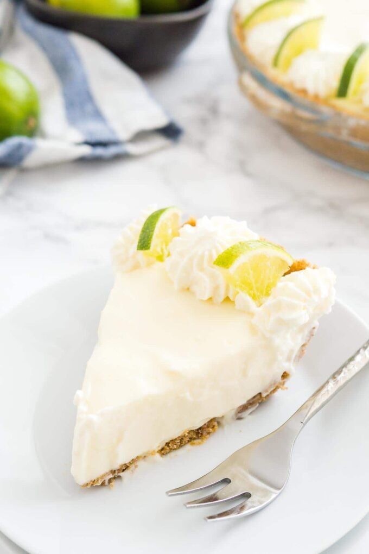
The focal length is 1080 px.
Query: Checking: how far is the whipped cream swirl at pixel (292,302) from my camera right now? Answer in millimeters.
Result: Around 423 millimeters
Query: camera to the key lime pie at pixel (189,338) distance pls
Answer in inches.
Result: Around 16.8 inches
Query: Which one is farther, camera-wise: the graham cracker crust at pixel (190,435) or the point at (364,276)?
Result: The point at (364,276)
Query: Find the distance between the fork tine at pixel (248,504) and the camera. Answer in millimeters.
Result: Around 394 millimeters
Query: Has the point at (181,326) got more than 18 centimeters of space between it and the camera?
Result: Yes
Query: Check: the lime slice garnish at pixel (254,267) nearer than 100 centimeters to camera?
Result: Yes
